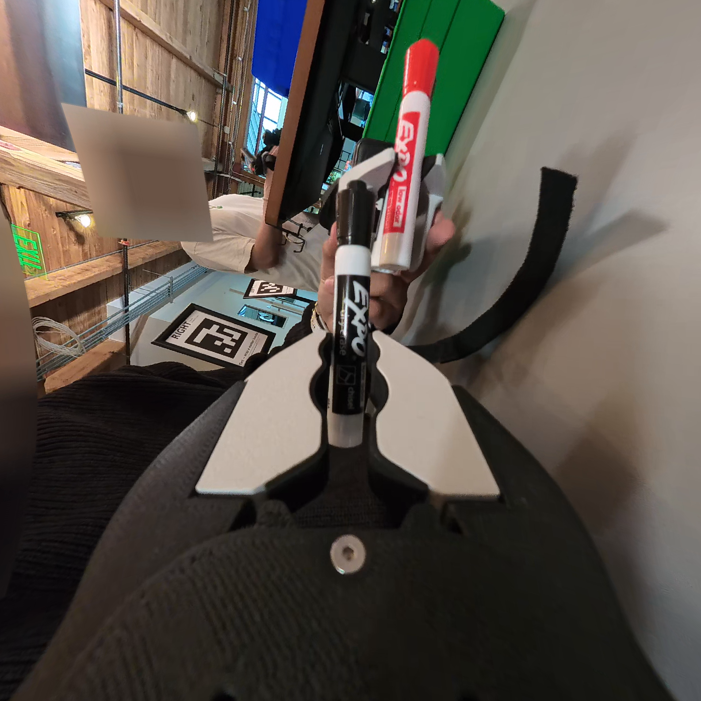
Q1. Quick one: depth of pixel column 685, row 127?
Options: 4.7 cm | 22.5 cm | 10.2 cm
A1. 10.2 cm

Q2. Figure out whether pixel column 90, row 545 or pixel column 39, row 104 is nearer the camera.
Options: pixel column 39, row 104 | pixel column 90, row 545
A2. pixel column 90, row 545

Q3. What distance is pixel column 375, row 134 from the camera at?
Options: 71.3 cm | 34.8 cm
A3. 34.8 cm

Q4. Using depth, how far is pixel column 558, row 200 from pixel column 676, row 307?
Options: 60.4 cm | 6.1 cm | 28.0 cm | 13.0 cm
A4. 6.1 cm

Q5. Is pixel column 676, row 307 more in the foreground than pixel column 109, row 328?
Options: Yes | No
A5. Yes

Q6. Guess how far pixel column 558, row 200 is from the lens.
Options: 12.3 cm | 3.8 cm | 5.6 cm | 8.3 cm
A6. 12.3 cm

